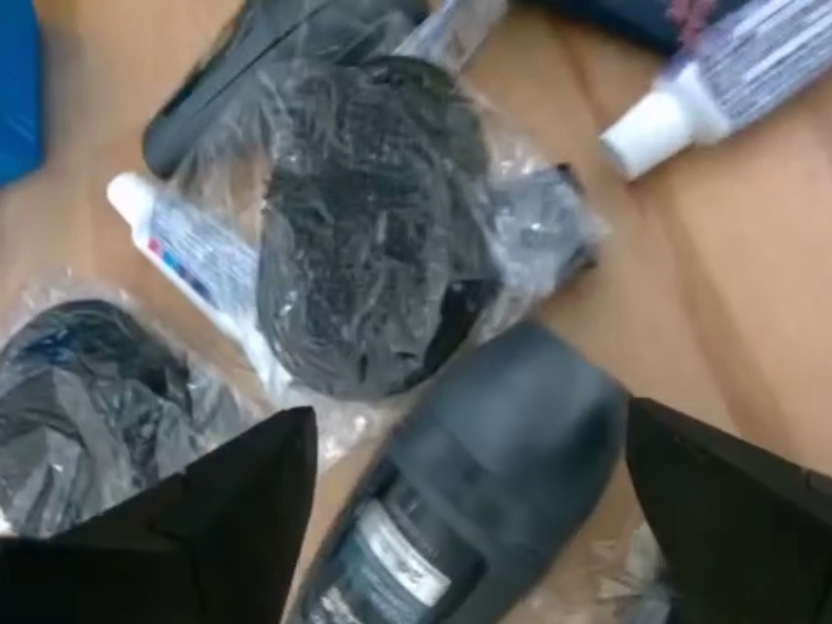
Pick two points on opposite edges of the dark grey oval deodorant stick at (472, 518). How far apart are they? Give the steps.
True size ≈ 4.7 cm
Edge pixels: (382, 450), (543, 572)
Size in pixels = √((543 − 382)² + (572 − 450)²) = 202 px
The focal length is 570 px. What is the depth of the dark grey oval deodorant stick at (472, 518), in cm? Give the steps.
Depth = focal length × true size / size in pixels = 570 × 4.7 / 202 = 13.3 cm
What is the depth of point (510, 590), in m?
0.13
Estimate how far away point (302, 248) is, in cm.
15.8
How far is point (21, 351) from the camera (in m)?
0.20
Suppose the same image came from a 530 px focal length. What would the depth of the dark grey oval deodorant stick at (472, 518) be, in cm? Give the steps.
Depth = focal length × true size / size in pixels = 530 × 4.7 / 202 = 12.3 cm
